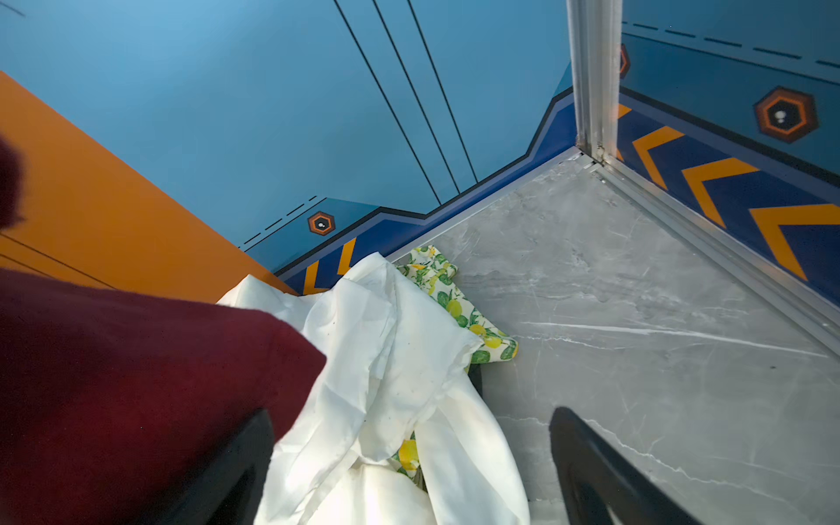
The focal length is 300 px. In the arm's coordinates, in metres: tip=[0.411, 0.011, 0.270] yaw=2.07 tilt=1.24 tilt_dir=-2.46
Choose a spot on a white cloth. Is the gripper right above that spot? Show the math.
White cloth: pixel (392, 385)
Going straight down, the gripper lands at: (539, 492)
Offset right in the picture: about -0.098 m
Offset up in the picture: about 0.074 m
Picture right, in the arm's axes = (cos(yaw), sin(yaw)) = (cos(2.07), sin(2.07)) = (-0.479, 0.878)
Picture up, in the arm's axes = (-sin(yaw), cos(yaw)) = (-0.878, -0.479)
Move = offset right * picture right + offset up * picture up = -0.098 * (-0.479, 0.878) + 0.074 * (-0.878, -0.479) = (-0.018, -0.121) m
Target = tip + move = (0.411, 0.011) + (-0.018, -0.121) = (0.393, -0.110) m
Distance to move = sqrt((-0.018)^2 + (-0.121)^2) = 0.122 m
Lined up (within 0.02 m)? 0.122 >= 0.02, so no
